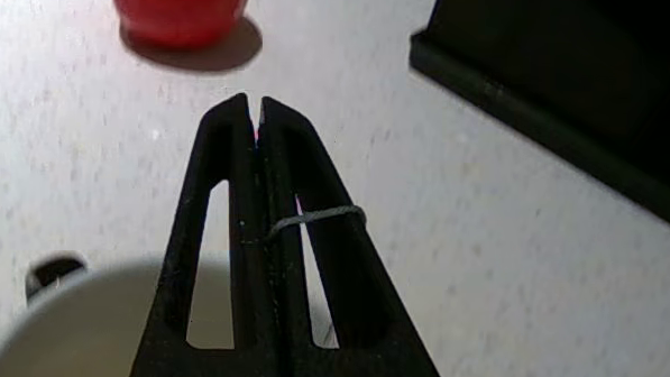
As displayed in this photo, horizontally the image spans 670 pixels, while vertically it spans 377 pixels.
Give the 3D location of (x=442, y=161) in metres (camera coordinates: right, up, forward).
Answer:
(0.050, 0.013, 0.366)

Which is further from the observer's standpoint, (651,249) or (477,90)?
(477,90)

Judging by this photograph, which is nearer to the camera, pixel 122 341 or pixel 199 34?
pixel 122 341

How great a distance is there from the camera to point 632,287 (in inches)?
13.14

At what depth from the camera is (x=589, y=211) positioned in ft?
1.19

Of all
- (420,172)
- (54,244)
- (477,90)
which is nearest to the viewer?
(54,244)

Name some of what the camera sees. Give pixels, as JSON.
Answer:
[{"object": "thin grey string", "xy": [317, 217]}]

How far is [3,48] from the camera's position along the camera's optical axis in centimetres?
35.9

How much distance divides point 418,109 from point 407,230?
0.285 ft

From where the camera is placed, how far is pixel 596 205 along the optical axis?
0.36 metres

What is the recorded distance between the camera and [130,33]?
390 millimetres

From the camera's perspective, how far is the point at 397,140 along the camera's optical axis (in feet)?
1.22

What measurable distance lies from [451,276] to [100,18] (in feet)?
0.78

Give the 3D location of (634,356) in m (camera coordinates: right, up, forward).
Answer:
(0.112, -0.064, 0.308)

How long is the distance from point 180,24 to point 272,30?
70mm

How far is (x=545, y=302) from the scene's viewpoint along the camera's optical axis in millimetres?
317

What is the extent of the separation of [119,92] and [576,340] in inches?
9.07

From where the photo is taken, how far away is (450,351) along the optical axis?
0.949 ft
